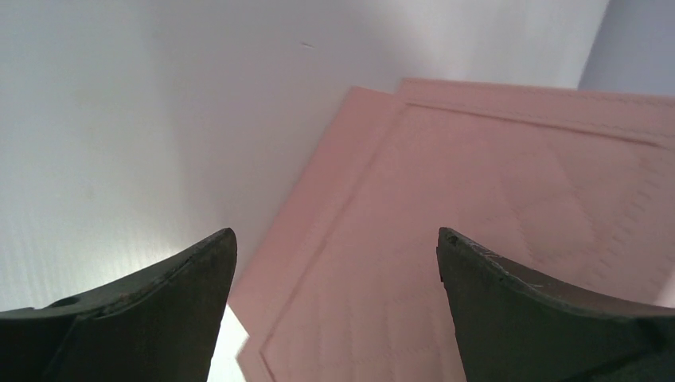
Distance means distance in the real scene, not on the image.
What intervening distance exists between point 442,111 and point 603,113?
3.17 inches

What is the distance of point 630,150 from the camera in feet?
0.434

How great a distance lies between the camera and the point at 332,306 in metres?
0.201

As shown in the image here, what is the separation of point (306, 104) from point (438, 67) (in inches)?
7.06

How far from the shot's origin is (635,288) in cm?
11.6

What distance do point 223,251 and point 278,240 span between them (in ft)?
0.557

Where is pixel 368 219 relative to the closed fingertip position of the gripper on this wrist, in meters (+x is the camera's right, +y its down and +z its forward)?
(0.019, -0.001, 0.061)

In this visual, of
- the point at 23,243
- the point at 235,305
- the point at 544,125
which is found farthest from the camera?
the point at 235,305

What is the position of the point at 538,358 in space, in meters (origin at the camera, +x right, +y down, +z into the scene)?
(0.043, 0.036, 0.073)

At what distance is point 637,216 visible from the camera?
12.3cm

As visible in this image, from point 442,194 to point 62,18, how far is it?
0.216 metres

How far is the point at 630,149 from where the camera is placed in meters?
0.132

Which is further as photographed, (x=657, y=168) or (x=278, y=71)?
(x=278, y=71)

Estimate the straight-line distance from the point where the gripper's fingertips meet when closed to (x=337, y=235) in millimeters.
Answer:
74

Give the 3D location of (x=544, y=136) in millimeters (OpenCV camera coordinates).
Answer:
(94, -26, 155)

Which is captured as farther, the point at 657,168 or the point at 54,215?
the point at 54,215

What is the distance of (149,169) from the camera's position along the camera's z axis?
0.227 m

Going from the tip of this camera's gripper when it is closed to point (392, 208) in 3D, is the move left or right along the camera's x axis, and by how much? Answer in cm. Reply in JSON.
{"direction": "right", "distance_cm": 3.2}

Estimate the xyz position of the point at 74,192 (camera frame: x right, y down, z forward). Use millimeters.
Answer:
(-160, 0, 205)

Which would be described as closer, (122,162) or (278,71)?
(122,162)

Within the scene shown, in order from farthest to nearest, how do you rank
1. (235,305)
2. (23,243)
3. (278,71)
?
(235,305), (278,71), (23,243)

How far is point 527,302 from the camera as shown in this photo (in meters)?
0.077

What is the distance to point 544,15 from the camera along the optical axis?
19.11 inches

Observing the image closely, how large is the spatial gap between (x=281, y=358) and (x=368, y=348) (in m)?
0.067

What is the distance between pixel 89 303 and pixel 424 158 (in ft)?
0.554

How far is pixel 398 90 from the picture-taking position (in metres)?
0.239

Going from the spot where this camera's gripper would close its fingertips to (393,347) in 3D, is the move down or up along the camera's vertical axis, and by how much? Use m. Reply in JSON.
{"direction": "down", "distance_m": 0.057}
